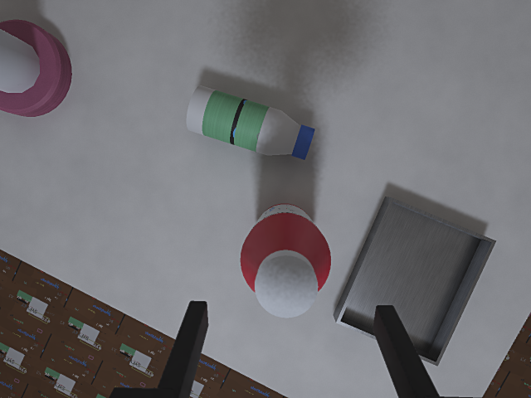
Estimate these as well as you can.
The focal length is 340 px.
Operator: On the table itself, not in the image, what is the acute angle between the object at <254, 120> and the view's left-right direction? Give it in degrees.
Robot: 18
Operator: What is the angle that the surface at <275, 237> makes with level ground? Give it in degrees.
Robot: 66
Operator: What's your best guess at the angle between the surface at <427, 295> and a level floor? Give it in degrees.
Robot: 0
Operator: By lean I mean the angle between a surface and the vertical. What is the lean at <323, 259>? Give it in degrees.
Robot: 24
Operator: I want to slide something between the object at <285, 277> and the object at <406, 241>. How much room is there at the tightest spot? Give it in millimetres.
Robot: 48
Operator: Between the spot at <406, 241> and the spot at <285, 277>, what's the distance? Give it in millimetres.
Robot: 213
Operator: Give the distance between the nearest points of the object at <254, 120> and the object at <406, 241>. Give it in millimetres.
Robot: 87
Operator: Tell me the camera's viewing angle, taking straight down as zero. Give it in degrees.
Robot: 4
